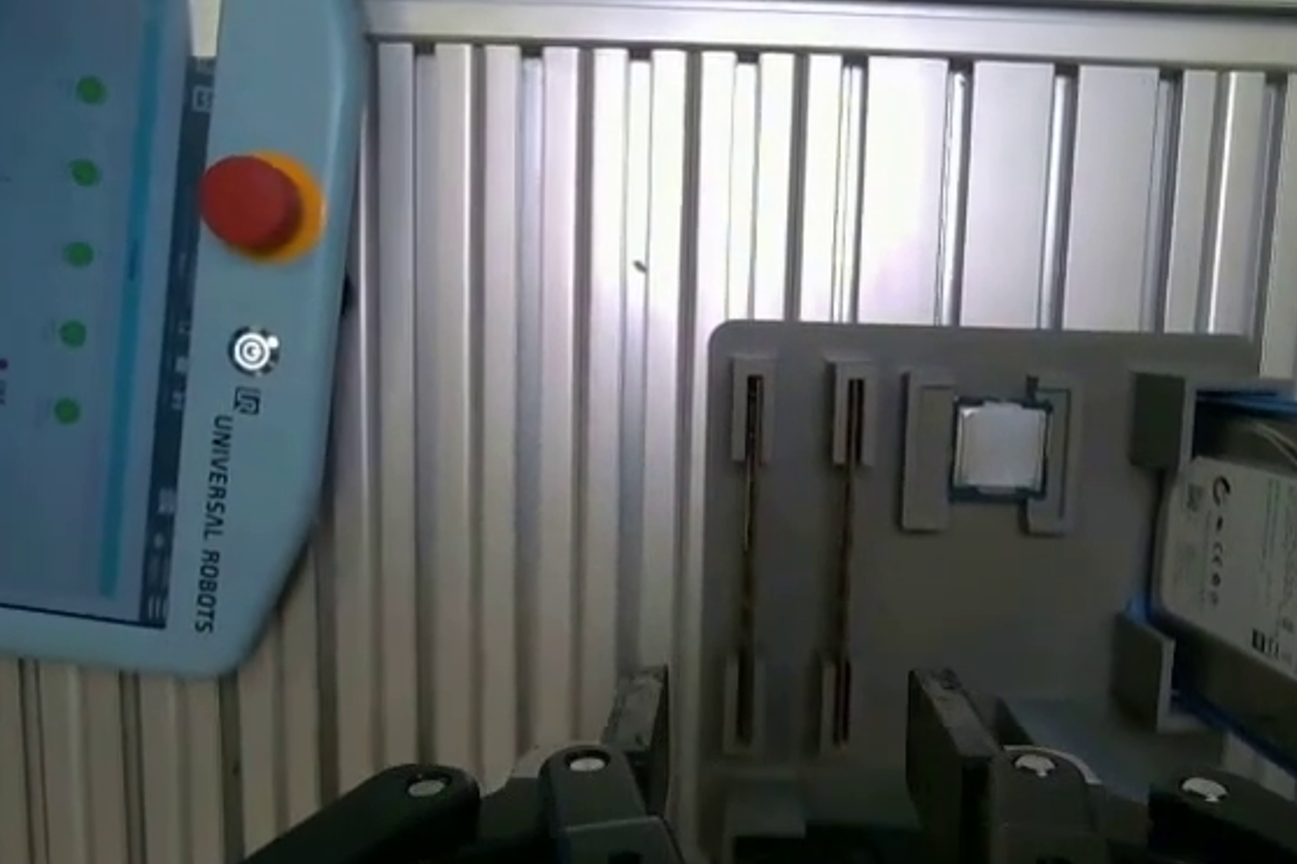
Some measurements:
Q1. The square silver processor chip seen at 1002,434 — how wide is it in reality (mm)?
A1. 33 millimetres

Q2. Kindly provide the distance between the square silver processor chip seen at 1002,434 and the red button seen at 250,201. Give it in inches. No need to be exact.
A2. 11 inches

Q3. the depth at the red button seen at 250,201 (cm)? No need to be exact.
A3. 29 centimetres

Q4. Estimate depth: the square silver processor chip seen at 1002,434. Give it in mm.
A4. 335 millimetres

